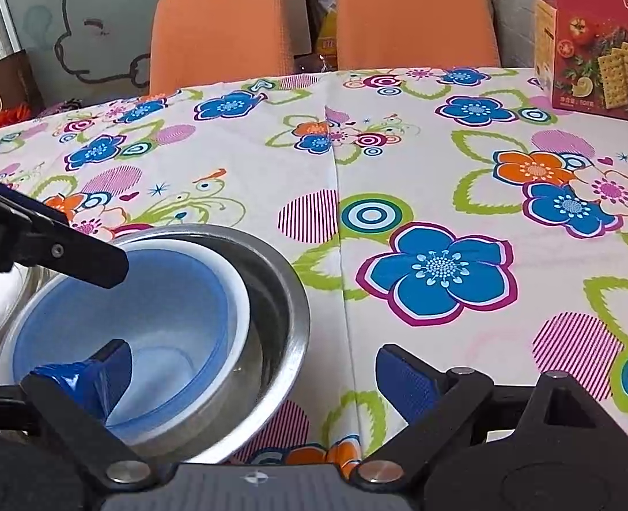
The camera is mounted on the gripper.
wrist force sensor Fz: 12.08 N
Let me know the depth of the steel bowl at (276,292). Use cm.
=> 18 cm
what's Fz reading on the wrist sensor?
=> Fz is reading 12.08 N.
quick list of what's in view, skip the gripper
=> nested bowls, red cracker box, floral tablecloth, orange chairs
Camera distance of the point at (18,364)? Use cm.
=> 15 cm
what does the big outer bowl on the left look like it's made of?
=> shiny metal, likely stainless steel
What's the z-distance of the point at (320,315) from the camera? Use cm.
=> 22 cm
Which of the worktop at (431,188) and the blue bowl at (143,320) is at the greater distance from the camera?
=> the worktop
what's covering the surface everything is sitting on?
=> It's a white tablecloth with a colorful flower and circle print.
